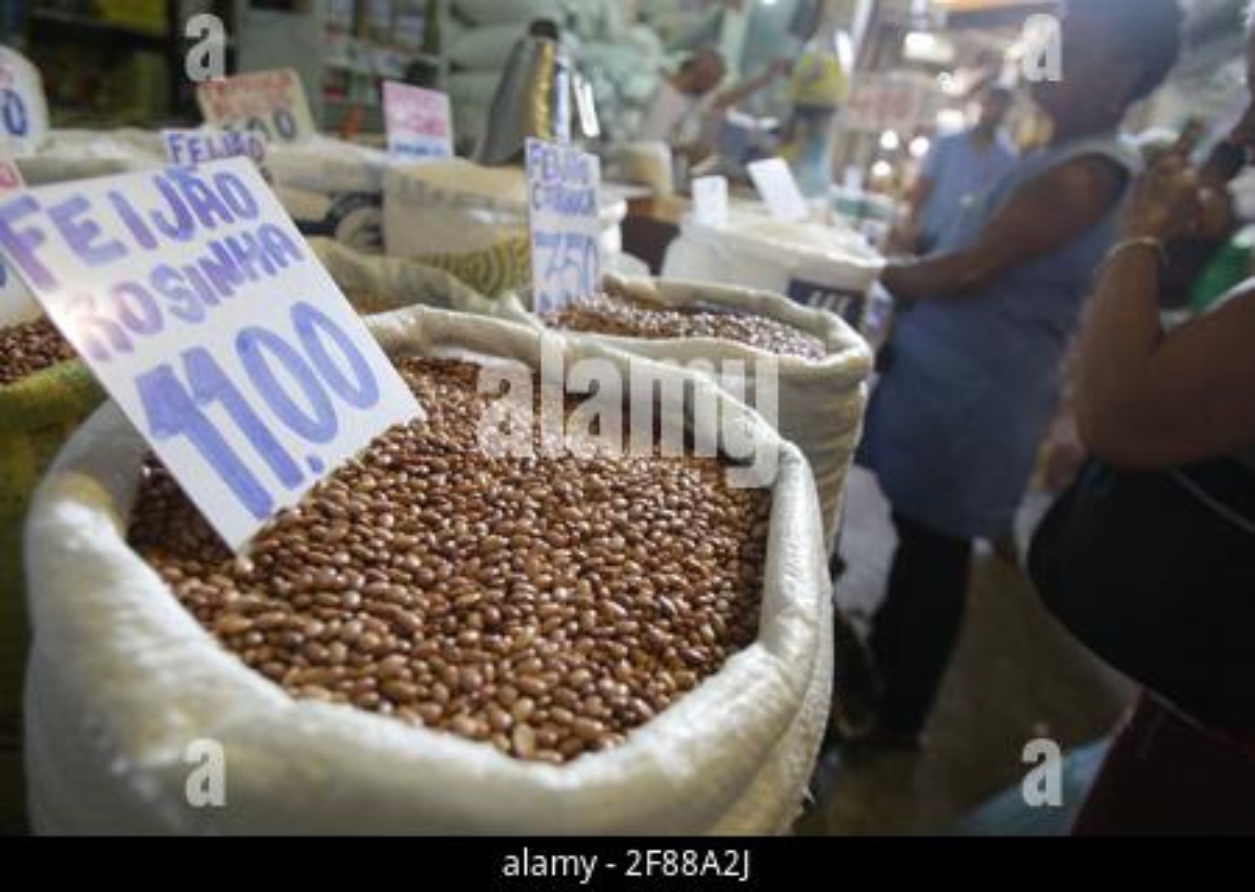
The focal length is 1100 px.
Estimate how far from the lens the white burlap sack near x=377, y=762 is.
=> 60.3 centimetres from the camera.
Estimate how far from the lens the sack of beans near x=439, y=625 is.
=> 78.6 centimetres from the camera.
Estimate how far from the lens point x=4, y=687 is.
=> 91.1 centimetres from the camera.
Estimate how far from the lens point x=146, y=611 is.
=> 66.4 centimetres from the camera.
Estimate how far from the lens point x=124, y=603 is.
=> 66.4 centimetres from the camera.
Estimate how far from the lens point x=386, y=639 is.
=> 74.8 centimetres from the camera.
